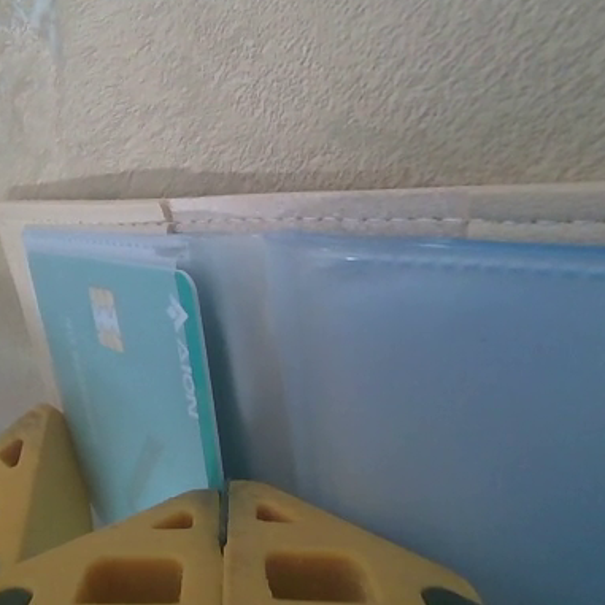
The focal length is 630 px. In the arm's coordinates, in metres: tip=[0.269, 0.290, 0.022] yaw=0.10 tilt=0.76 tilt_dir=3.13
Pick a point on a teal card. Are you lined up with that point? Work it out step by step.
Teal card: pixel (135, 389)
Spot straight below the gripper: (271, 483)
Gap right in the picture ≈ -0.026 m
Gap up in the picture ≈ 0.009 m
Picture right, in the arm's axes = (cos(yaw), sin(yaw)) = (cos(0.10), sin(0.10)) = (0.995, 0.100)
Picture up, in the arm's axes = (-sin(yaw), cos(yaw)) = (-0.100, 0.995)
Move = gap right × picture right + gap up × picture up = -0.026 × (0.995, 0.100) + 0.009 × (-0.100, 0.995) = (-0.027, 0.006) m
New position = tip + move = (0.269, 0.290) + (-0.027, 0.006) = (0.242, 0.296) m
Distance to move = √((-0.027)² + 0.006²) = 0.028 m
Lined up (within 0.02 m)? 0.028 ≥ 0.02, so no
